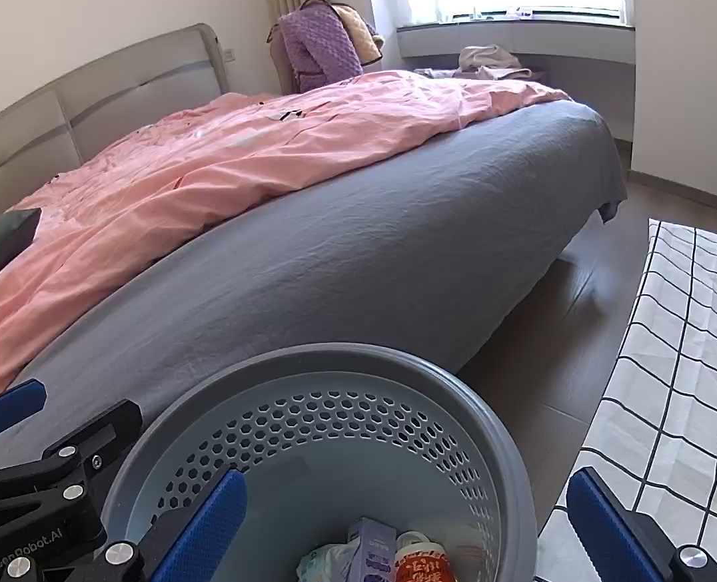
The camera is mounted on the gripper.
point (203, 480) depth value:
28.3 cm.
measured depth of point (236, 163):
49.7 cm.
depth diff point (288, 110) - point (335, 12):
-64.3 cm.
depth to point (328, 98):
94.8 cm.
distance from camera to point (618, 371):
21.7 cm.
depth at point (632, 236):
119.2 cm.
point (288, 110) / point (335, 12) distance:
106.1 cm.
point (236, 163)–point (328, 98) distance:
55.7 cm.
